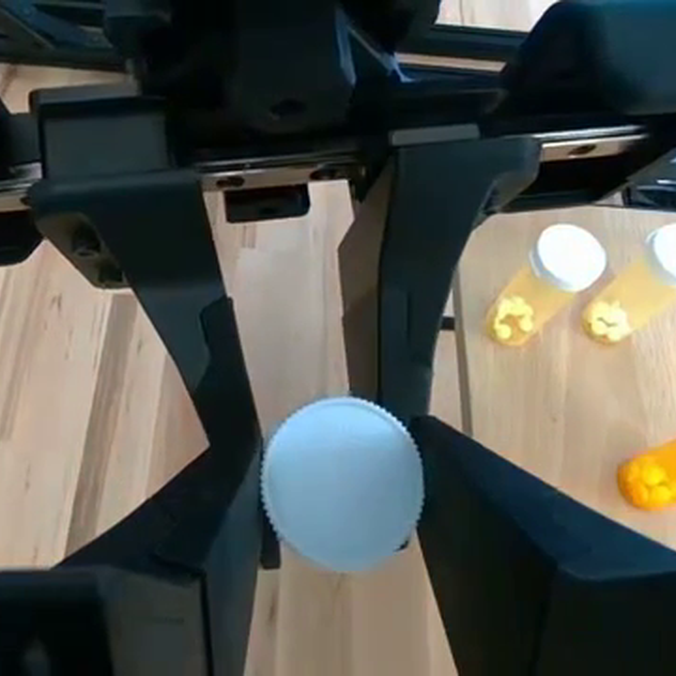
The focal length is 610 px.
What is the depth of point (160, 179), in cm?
11.0
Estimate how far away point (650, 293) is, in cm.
25.0
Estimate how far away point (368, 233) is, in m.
0.136
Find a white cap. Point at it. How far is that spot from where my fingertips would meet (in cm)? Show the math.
Where the fingertips would meet: pixel (343, 442), depth ≈ 10.9 cm
White cap: pixel (340, 477), depth ≈ 9.8 cm
Ahead = object depth - fingertip depth = 9.8 - 10.9 = -1.1 cm
Right of the fingertips ≈ -0.2 cm
Down from the fingertips ≈ 0.4 cm
Straight-line distance = √(ahead² + right² + down²) = √((-1.1)² + (-0.2)² + 0.4²) = 1.2 cm
